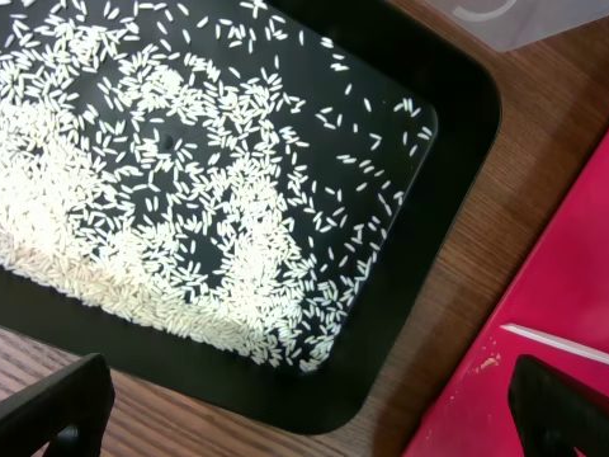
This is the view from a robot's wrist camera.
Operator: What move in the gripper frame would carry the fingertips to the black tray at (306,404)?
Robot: Left 0.3cm / down 9.7cm / forward 7.6cm.
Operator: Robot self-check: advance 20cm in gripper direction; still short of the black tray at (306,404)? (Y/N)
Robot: N.
